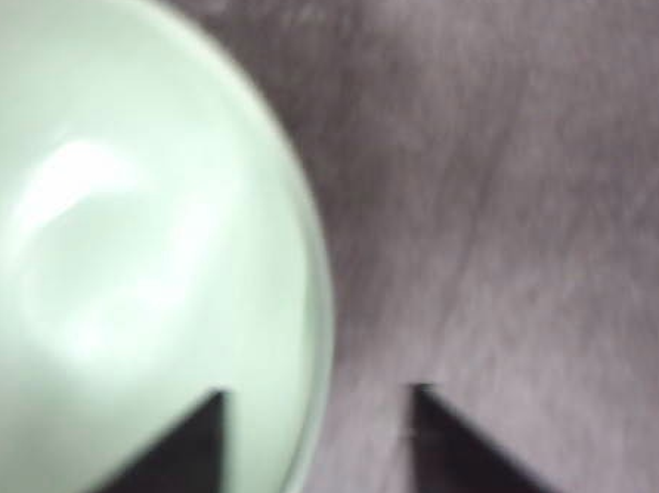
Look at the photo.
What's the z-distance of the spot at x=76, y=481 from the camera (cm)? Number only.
17.8
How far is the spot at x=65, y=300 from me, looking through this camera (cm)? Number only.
18.2
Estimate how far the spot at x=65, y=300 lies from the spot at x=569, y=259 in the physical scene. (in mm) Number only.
132
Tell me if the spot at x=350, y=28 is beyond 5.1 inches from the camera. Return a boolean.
True
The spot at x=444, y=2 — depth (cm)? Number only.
16.6
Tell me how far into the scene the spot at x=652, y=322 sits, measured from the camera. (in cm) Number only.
16.0
